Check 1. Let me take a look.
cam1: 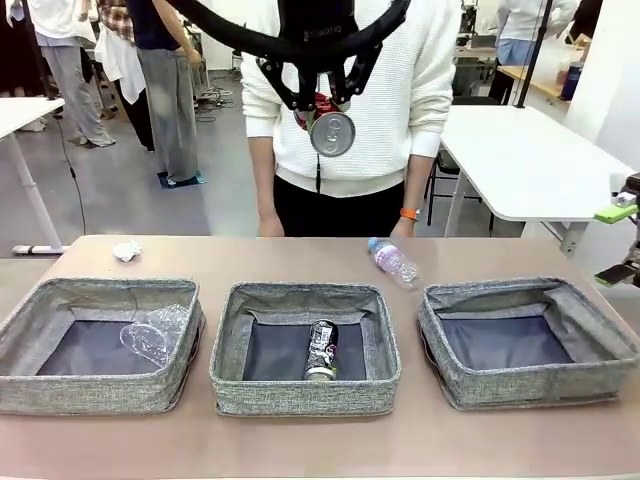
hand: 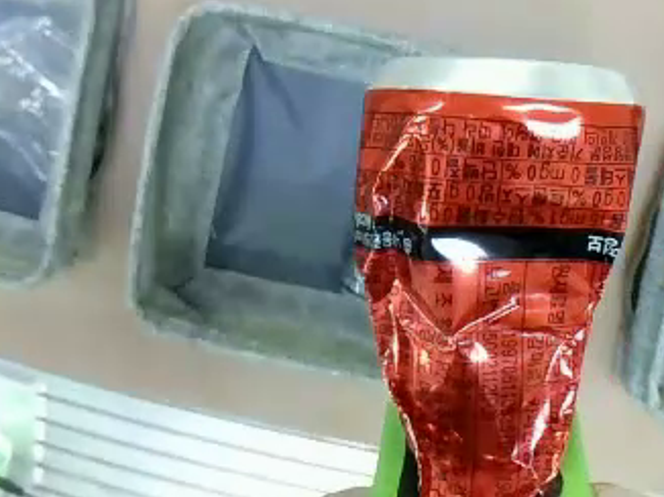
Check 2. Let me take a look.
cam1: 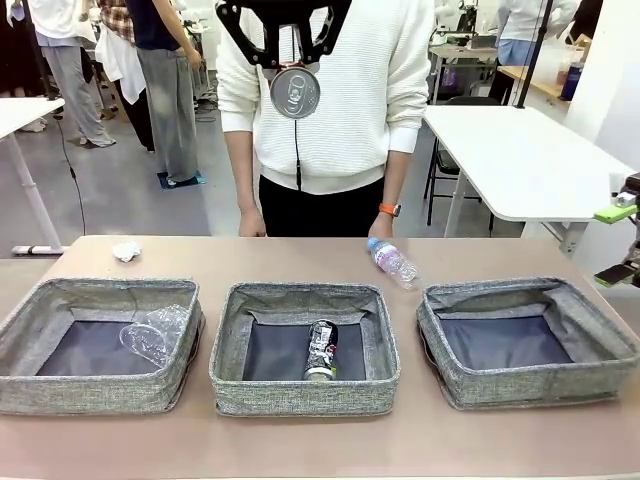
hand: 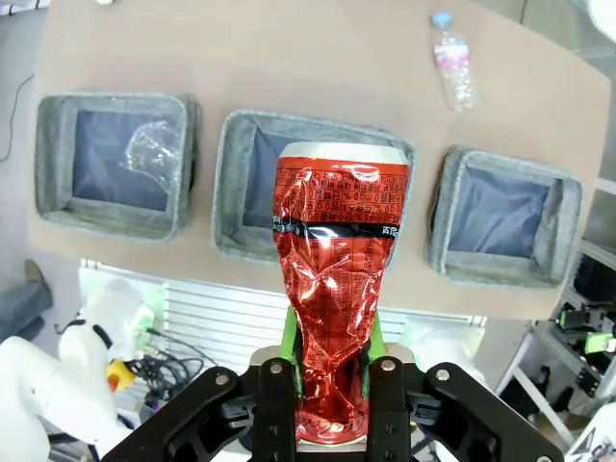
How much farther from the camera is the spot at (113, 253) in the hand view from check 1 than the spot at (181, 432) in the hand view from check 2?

48.1 cm

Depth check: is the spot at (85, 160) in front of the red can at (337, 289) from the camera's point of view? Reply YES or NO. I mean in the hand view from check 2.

NO

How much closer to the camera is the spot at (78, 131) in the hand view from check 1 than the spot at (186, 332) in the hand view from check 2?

34.1 cm

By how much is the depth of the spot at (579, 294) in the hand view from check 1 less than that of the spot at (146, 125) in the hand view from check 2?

39.5 cm

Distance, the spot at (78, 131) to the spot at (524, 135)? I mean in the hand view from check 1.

about 41.9 cm

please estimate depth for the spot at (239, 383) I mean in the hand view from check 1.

about 58.0 cm

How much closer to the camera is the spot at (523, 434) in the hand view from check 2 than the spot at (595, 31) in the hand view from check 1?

43.2 cm

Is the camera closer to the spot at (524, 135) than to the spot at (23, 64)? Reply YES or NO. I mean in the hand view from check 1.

YES

